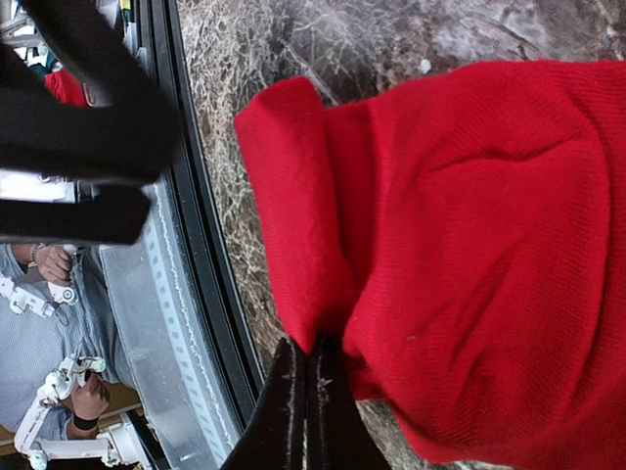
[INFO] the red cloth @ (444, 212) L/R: right
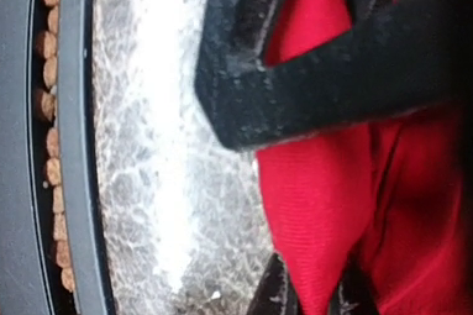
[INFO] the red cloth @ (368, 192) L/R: right
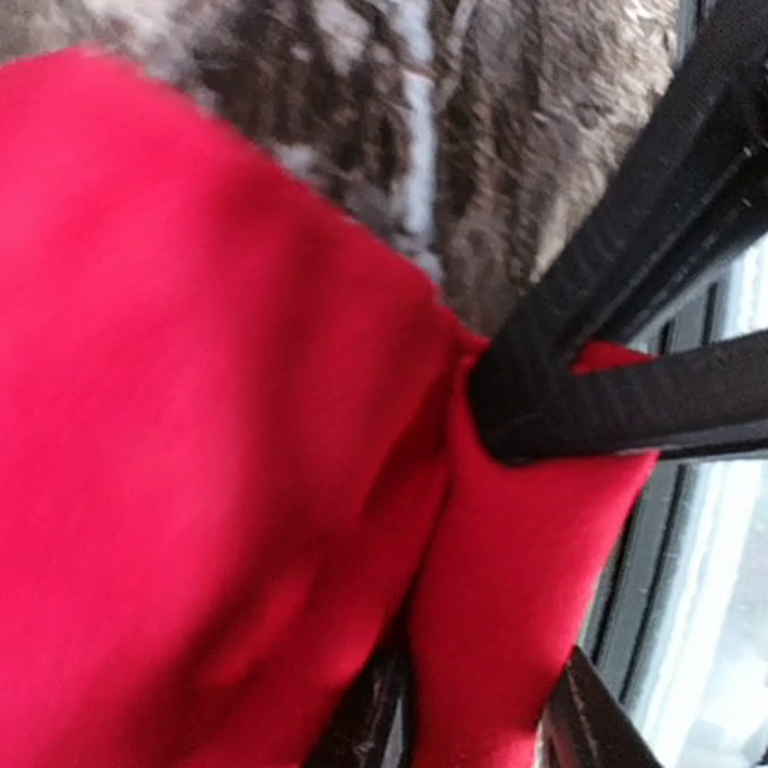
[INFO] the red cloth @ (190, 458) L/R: left
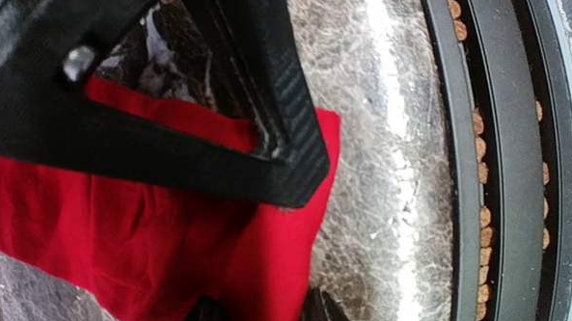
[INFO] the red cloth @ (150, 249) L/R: left
